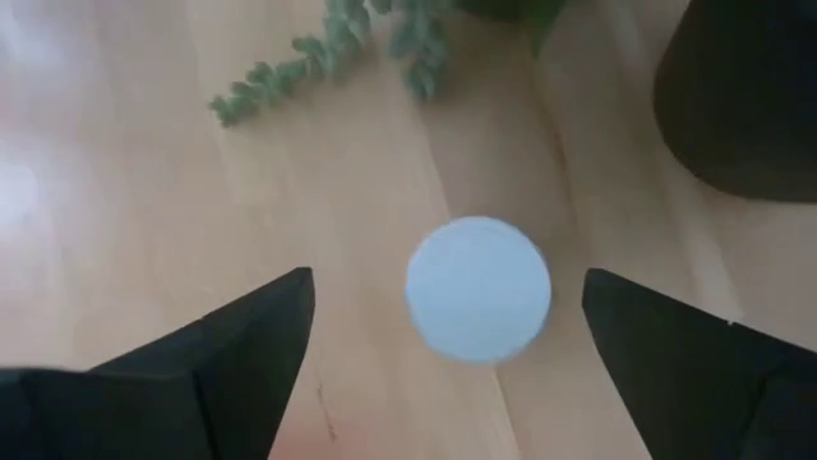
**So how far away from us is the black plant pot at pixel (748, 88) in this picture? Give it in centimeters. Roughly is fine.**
11 centimeters

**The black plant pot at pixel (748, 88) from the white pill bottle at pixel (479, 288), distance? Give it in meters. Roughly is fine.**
0.09 meters

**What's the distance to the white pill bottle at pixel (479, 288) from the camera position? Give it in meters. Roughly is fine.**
0.09 meters

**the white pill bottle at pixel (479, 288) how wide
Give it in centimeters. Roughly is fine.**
3 centimeters

